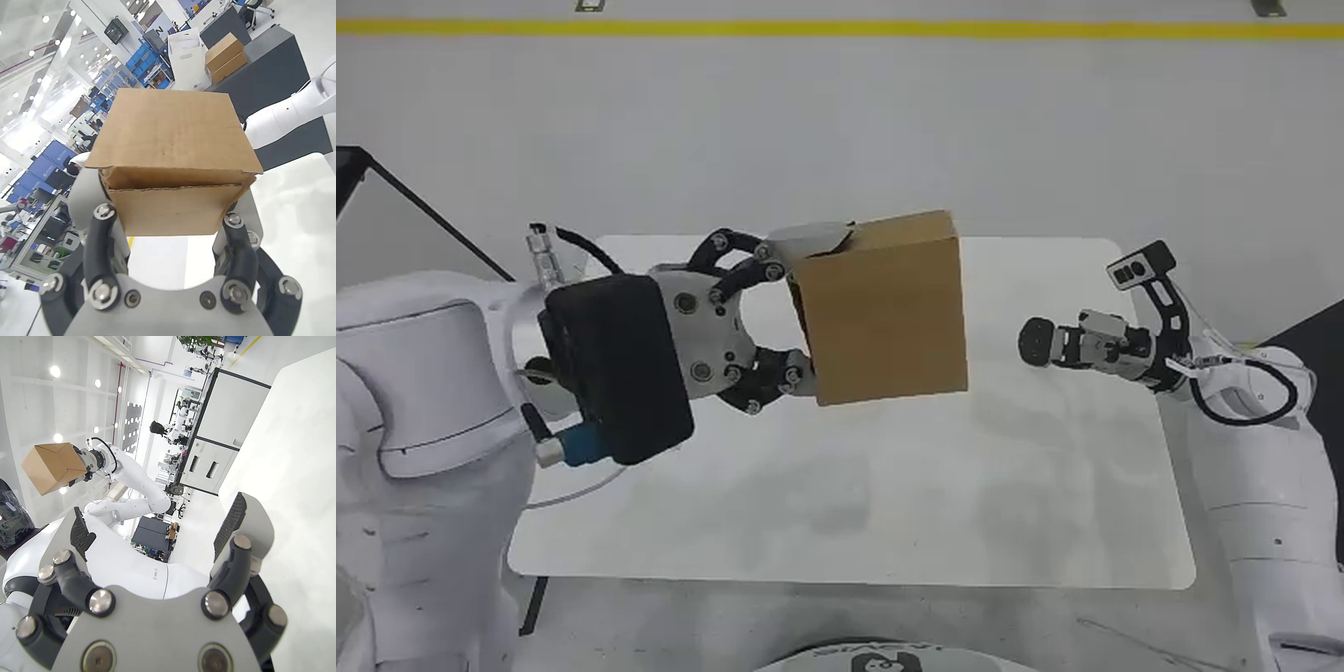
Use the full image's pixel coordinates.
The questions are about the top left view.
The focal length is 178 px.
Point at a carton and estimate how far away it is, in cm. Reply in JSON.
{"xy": [168, 144], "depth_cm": 9.0}
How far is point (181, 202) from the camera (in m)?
0.100
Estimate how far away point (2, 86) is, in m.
5.416
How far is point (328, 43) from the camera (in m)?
1.971
